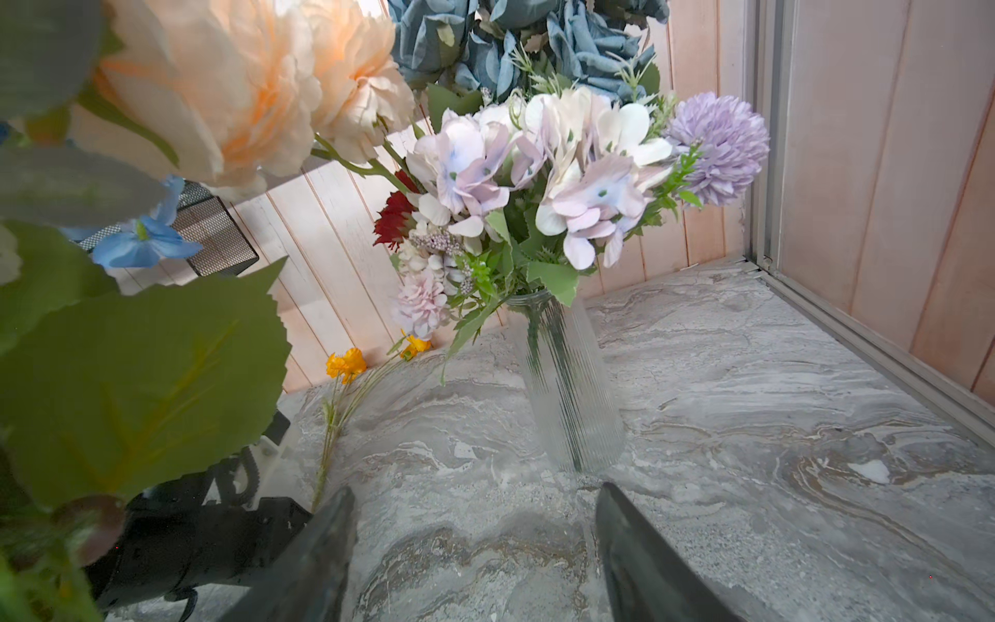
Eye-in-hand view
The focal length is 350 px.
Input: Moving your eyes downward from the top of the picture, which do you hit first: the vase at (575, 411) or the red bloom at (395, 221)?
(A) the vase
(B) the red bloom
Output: B
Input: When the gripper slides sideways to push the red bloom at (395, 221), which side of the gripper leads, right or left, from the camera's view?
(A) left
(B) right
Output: A
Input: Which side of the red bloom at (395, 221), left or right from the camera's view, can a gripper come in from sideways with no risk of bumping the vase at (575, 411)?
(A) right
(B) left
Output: B
